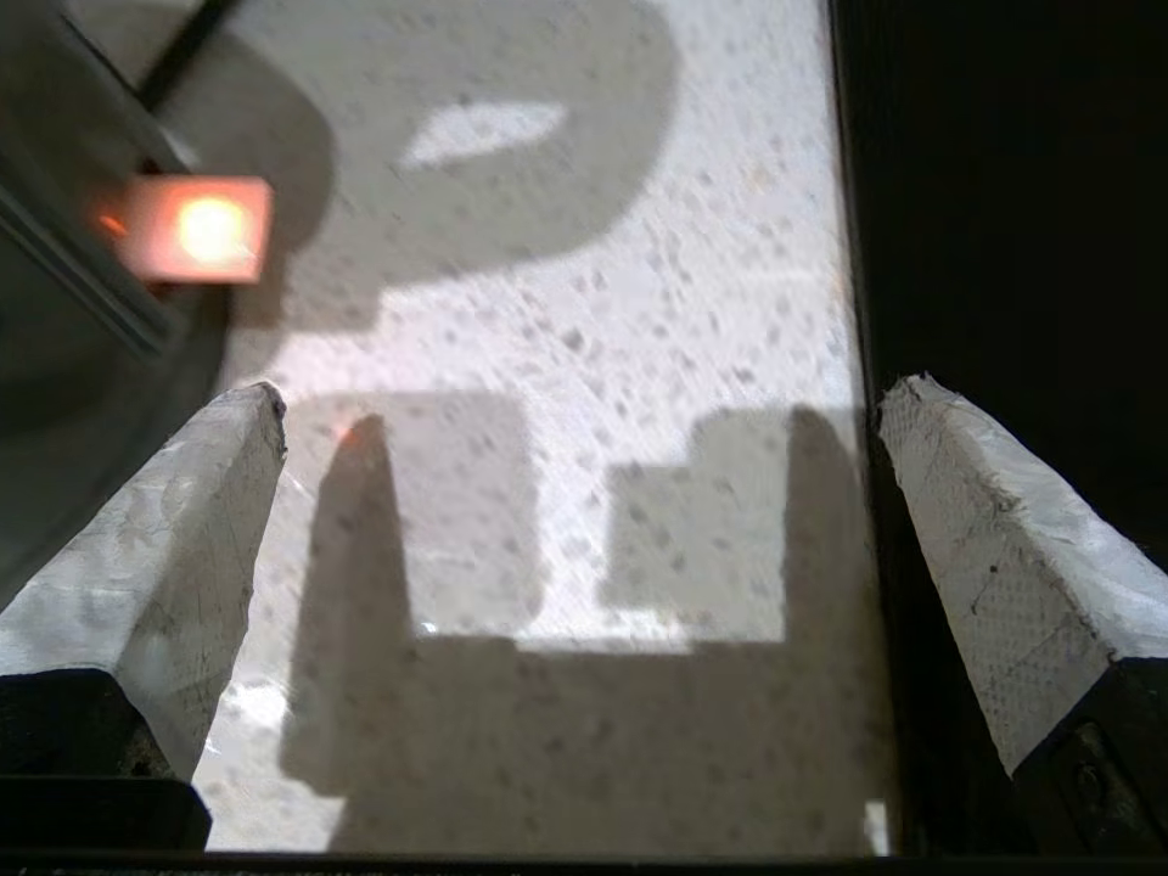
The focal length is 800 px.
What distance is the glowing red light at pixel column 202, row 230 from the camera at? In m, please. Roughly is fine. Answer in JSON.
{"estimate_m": 0.12}
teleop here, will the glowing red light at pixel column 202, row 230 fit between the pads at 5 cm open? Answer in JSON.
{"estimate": true}
